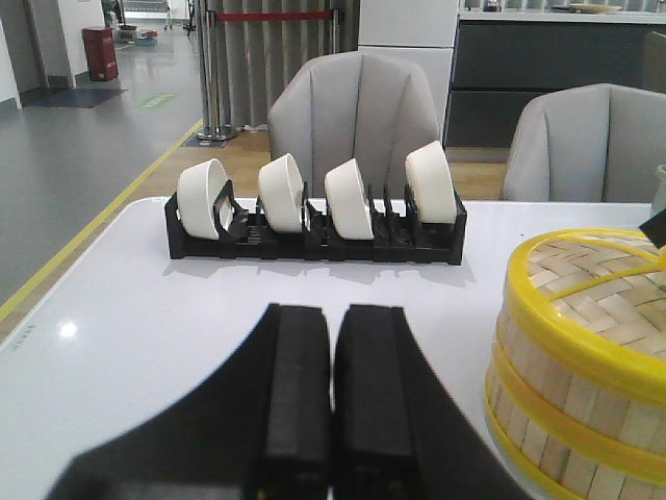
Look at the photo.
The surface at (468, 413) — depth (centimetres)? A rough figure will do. It's about 47 cm away.
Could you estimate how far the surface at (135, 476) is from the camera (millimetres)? 68 mm.
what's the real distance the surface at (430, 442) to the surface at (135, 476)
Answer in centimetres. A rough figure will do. Approximately 4 cm.
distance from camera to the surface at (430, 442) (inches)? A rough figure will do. Estimated at 3 in.
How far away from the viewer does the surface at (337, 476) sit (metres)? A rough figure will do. Roughly 0.08 m.
